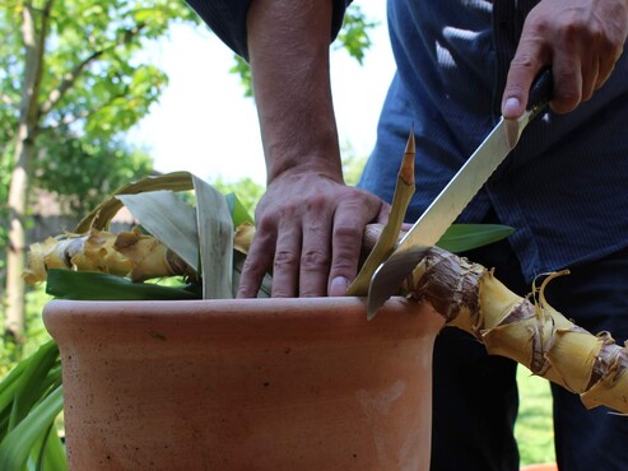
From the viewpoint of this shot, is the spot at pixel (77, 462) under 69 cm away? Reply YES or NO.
NO
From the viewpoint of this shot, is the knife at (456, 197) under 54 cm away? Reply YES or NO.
NO
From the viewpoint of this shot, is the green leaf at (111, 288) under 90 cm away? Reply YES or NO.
NO
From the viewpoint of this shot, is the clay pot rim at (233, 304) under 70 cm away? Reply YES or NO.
NO
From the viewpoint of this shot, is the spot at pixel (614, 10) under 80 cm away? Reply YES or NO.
NO
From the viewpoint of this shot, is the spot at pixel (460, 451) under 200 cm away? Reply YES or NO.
YES
